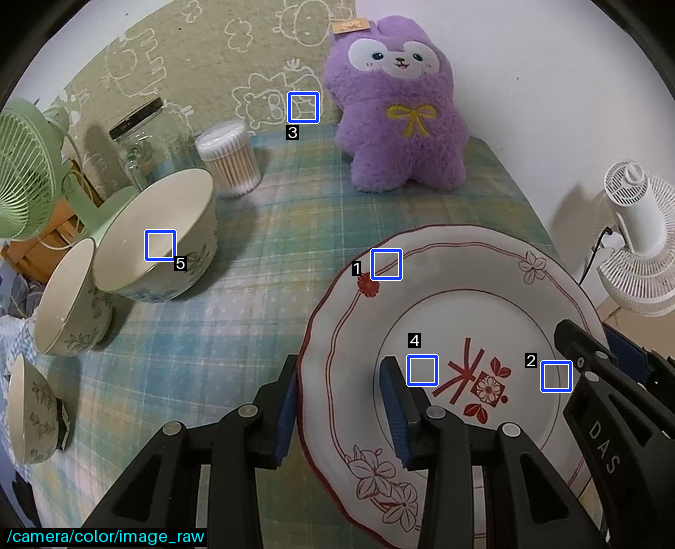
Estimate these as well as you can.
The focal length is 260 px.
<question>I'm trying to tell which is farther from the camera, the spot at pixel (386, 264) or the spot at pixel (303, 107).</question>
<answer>The spot at pixel (303, 107) is the farther one.</answer>
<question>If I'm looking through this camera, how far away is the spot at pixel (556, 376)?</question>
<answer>4.2 inches.</answer>
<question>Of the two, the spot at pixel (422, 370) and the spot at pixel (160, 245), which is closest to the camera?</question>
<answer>Closer: the spot at pixel (422, 370)</answer>
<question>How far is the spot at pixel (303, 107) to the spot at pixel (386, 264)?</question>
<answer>Looks like 11.5 inches.</answer>
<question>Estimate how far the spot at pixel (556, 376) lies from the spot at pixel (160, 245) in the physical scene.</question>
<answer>They're about 12.5 inches apart.</answer>
